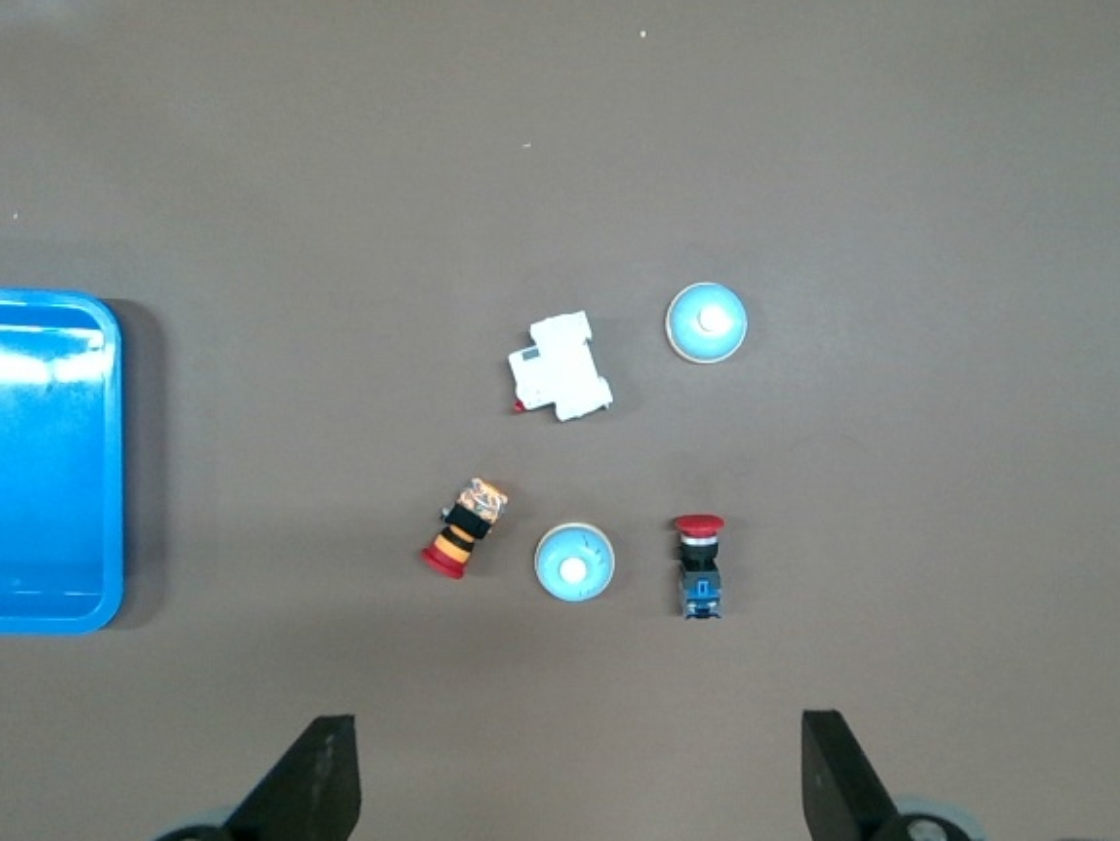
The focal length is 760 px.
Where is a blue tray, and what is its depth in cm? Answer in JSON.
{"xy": [59, 336], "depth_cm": 59.2}
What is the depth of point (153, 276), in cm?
59.4
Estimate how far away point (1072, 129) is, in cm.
61.2
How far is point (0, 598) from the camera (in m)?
0.59
